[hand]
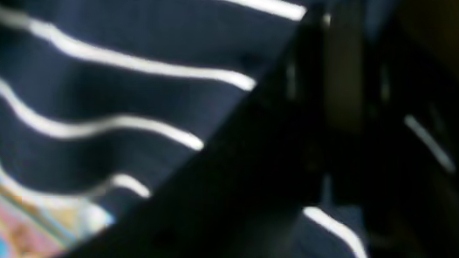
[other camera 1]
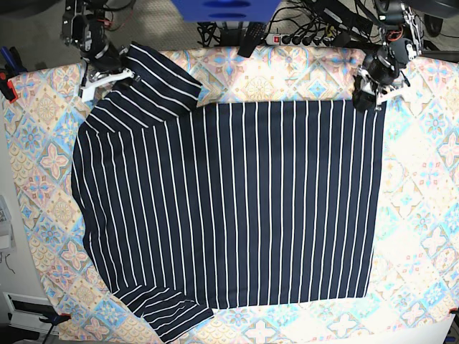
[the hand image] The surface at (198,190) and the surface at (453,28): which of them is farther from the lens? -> surface at (453,28)
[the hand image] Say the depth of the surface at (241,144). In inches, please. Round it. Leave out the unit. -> 3
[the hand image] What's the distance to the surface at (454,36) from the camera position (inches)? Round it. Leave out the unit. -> 4
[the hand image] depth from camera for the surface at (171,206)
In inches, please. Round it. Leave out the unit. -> 3
